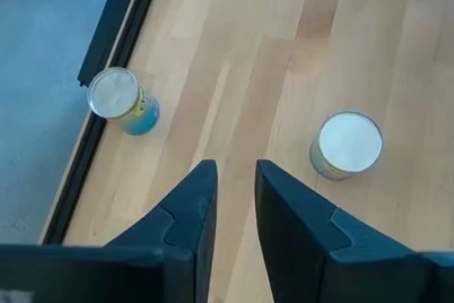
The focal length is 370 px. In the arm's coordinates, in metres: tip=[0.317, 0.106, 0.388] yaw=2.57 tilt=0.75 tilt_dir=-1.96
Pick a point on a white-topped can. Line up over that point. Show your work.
White-topped can: at (347, 146)
Where the gripper would land: (262, 241)
Offset right in the image ≈ 0.099 m
Offset up in the image ≈ 0.092 m
Image right, in the arm's axes = (cos(yaw), sin(yaw)) = (cos(2.57), sin(2.57)) = (-0.841, 0.541)
Image up, in the arm's axes = (-sin(yaw), cos(yaw)) = (-0.541, -0.841)
Move = offset right * image right + offset up * image up = 0.099 * (-0.841, 0.541) + 0.092 * (-0.541, -0.841) = (-0.133, -0.024) m
Goal = tip + move = (0.317, 0.106) + (-0.133, -0.024) = (0.184, 0.082) m
Distance to move = sqrt((-0.133)^2 + (-0.024)^2) = 0.135 m
Lined up before moving (within 0.02 m)? 0.135 >= 0.02, so no
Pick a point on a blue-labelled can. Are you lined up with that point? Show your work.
Blue-labelled can: at (121, 102)
Where the gripper would land: (262, 241)
Offset right in the image ≈ -0.161 m
Offset up in the image ≈ 0.160 m
Image right, in the arm's axes = (cos(yaw), sin(yaw)) = (cos(2.57), sin(2.57)) = (-0.841, 0.541)
Image up, in the arm's axes = (-sin(yaw), cos(yaw)) = (-0.541, -0.841)
Move = offset right * image right + offset up * image up = -0.161 * (-0.841, 0.541) + 0.160 * (-0.541, -0.841) = (0.049, -0.222) m
Goal = tip + move = (0.317, 0.106) + (0.049, -0.222) = (0.366, -0.116) m
Distance to move = sqrt(0.049^2 + (-0.222)^2) = 0.227 m
Lined up (within 0.02 m)? 0.227 >= 0.02, so no
